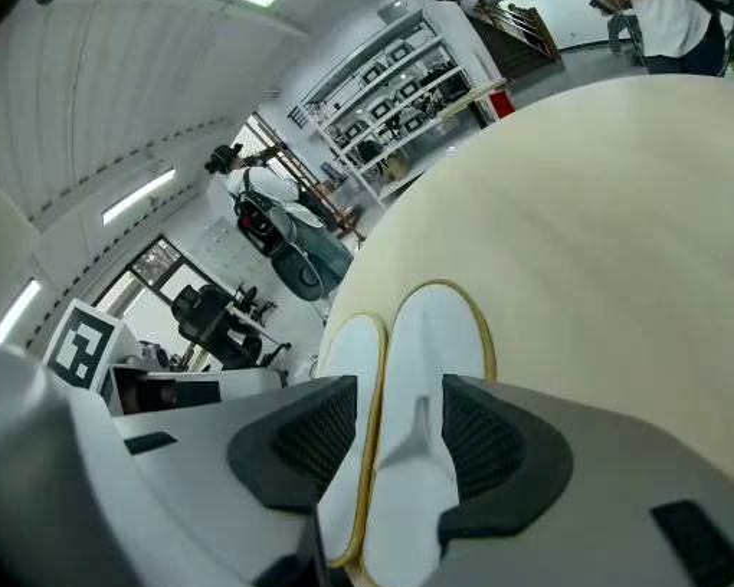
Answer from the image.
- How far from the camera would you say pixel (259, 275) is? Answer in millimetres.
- 4435 millimetres, roughly.
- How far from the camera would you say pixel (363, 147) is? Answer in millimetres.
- 2784 millimetres, roughly.
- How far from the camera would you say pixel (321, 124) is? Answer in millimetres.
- 2431 millimetres, roughly.
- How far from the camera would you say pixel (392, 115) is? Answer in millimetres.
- 2245 millimetres, roughly.
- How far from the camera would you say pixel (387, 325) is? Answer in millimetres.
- 317 millimetres, roughly.
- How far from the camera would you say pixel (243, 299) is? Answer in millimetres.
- 3675 millimetres, roughly.
